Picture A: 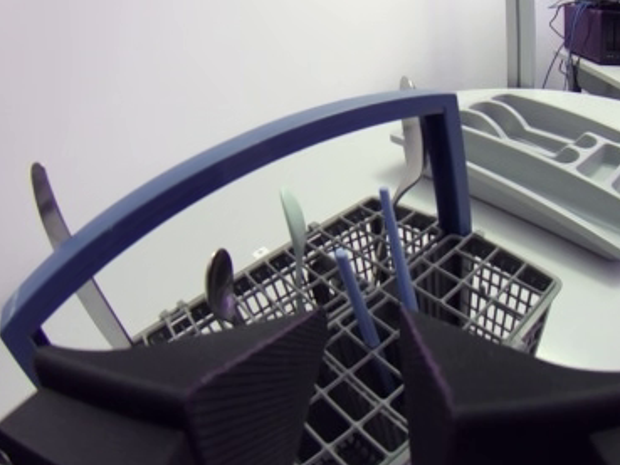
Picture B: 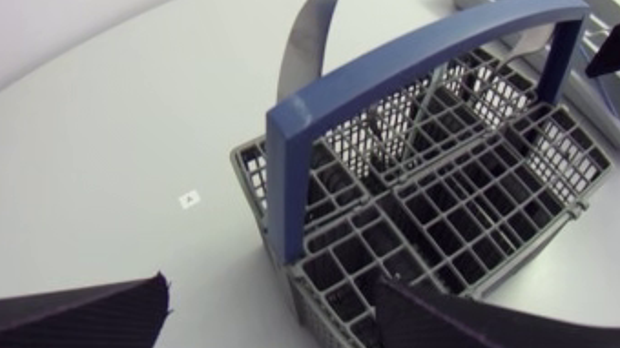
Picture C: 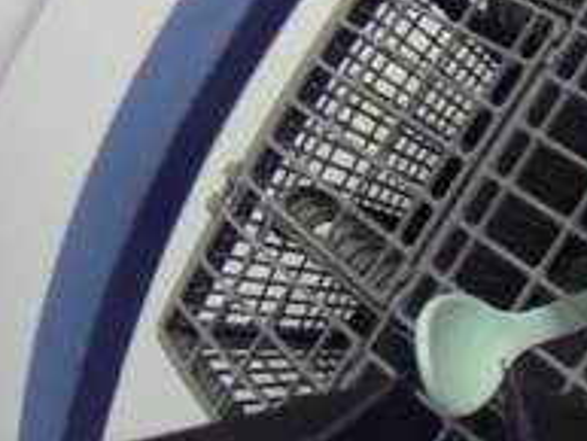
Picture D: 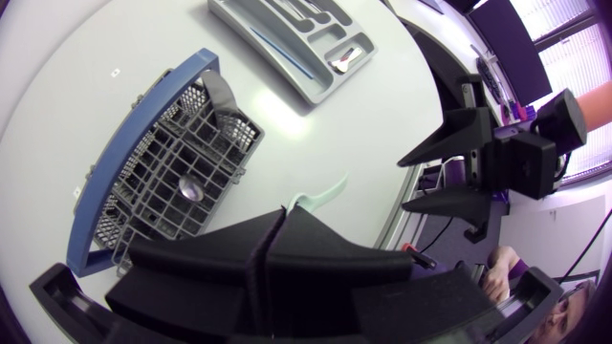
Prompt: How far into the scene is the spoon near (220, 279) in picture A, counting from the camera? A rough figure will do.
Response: Roughly 7 in.

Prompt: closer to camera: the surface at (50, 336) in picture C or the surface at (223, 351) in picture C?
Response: The surface at (50, 336) in picture C.

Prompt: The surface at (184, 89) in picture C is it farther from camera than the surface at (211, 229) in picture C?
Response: No.

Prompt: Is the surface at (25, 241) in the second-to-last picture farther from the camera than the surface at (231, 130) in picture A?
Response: No.

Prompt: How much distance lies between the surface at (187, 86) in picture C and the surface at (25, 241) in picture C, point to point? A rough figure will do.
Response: Roughly 20 in.

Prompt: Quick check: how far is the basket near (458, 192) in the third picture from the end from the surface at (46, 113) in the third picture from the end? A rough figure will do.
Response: Roughly 20 in.

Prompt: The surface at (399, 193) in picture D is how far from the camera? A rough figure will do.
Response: Roughly 17 in.

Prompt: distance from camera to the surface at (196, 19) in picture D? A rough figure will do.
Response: Roughly 14 in.

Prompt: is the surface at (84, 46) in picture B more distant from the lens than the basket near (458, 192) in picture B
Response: Yes.

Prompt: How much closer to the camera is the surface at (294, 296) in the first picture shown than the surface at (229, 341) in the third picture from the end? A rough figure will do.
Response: 3 in.

